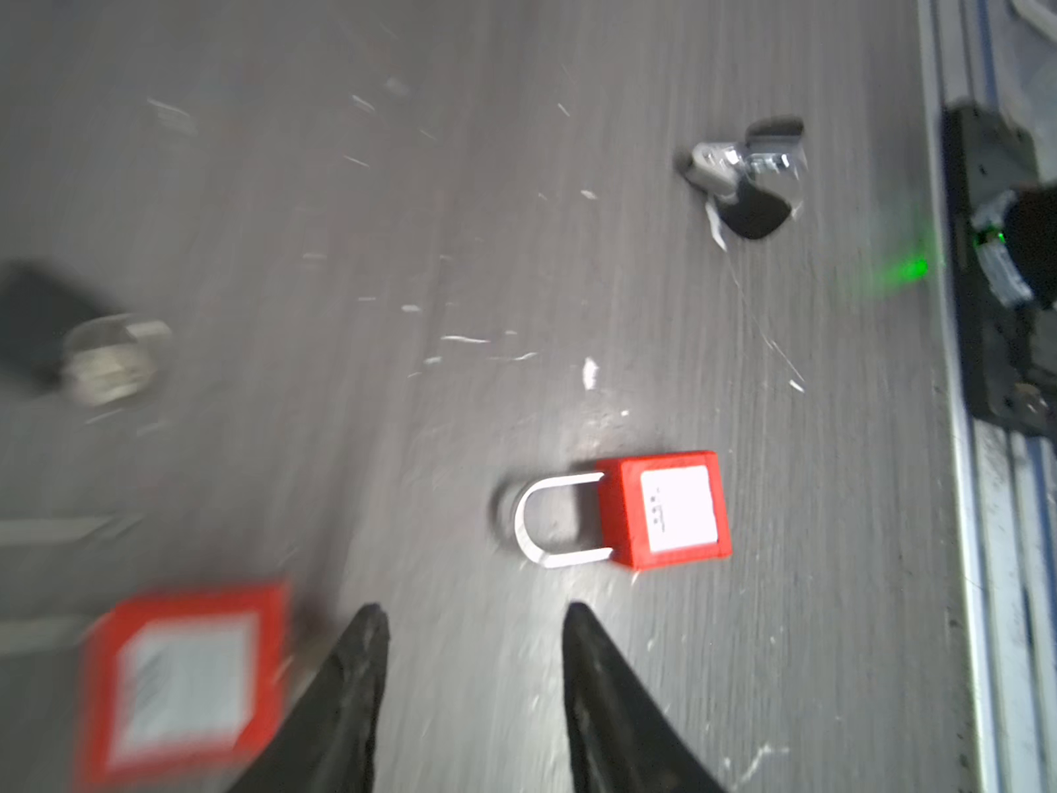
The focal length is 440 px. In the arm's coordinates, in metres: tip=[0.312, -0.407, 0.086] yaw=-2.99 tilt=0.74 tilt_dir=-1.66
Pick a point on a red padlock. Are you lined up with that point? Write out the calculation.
Red padlock: at (662, 510)
Going straight down, the gripper lands at: (425, 579)
Gap right in the picture ~ 0.087 m
Gap up in the picture ~ 0.022 m
Picture right, in the arm's axes = (cos(yaw), sin(yaw)) = (cos(-2.99), sin(-2.99)) = (-0.989, -0.151)
Picture up, in the arm's axes = (-sin(yaw), cos(yaw)) = (0.151, -0.989)
Move = gap right * picture right + gap up * picture up = 0.087 * (-0.989, -0.151) + 0.022 * (0.151, -0.989) = (-0.083, -0.035) m
New position = tip + move = (0.312, -0.407) + (-0.083, -0.035) = (0.229, -0.442) m
Length of the move = sqrt((-0.083)**2 + (-0.035)**2) = 0.090 m
Lined up (within 0.02 m)? 0.090 >= 0.02, so no
